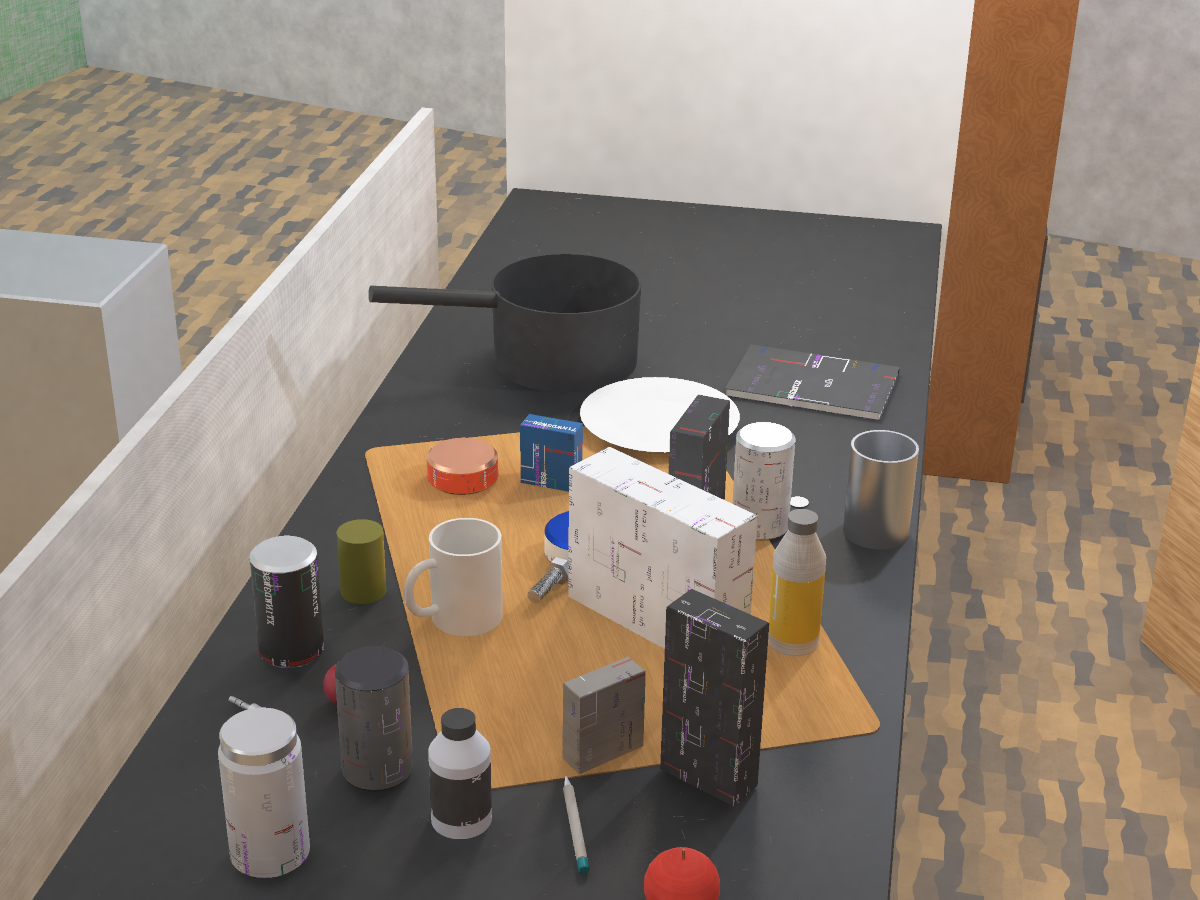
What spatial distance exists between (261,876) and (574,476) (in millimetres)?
530

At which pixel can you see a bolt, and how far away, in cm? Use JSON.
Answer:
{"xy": [550, 579], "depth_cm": 190.6}

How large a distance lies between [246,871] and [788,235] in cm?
159.2

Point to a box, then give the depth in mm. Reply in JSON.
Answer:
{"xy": [603, 714], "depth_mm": 1636}

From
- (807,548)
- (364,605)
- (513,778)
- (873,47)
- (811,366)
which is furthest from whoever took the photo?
(873,47)

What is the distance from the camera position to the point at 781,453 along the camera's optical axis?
6.425 feet

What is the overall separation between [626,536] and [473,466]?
33.6 cm

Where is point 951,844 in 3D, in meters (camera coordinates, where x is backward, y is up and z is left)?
(-2.496, -0.556, -0.496)

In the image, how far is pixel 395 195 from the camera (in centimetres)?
280.5

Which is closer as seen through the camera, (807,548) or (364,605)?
(807,548)

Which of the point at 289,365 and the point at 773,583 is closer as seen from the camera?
the point at 773,583

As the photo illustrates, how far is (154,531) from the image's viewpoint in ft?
6.626

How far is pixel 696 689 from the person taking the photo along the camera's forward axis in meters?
1.586

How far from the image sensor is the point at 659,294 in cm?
261.0

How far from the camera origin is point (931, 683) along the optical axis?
9.271 feet

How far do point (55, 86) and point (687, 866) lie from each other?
14.987 feet

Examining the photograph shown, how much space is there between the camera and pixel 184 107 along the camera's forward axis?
5269 millimetres

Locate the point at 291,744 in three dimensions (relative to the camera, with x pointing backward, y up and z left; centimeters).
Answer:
(-147.9, -24.6, 25.8)

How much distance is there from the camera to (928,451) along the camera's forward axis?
3380 millimetres
